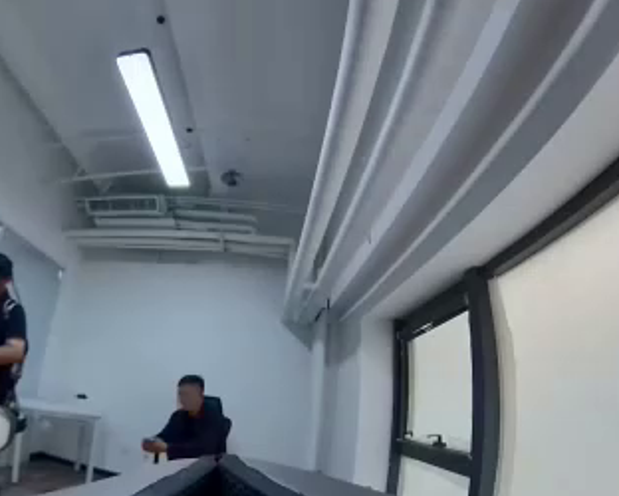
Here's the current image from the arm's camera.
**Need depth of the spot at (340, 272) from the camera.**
194.4 centimeters.

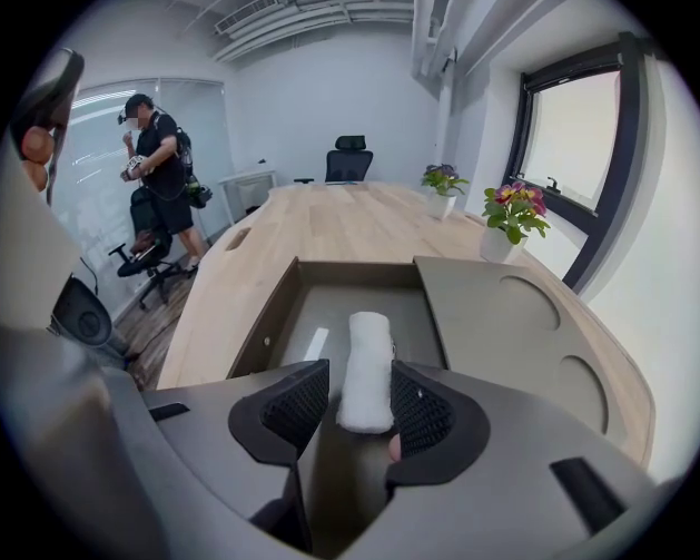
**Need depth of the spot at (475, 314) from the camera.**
11.5 centimeters.

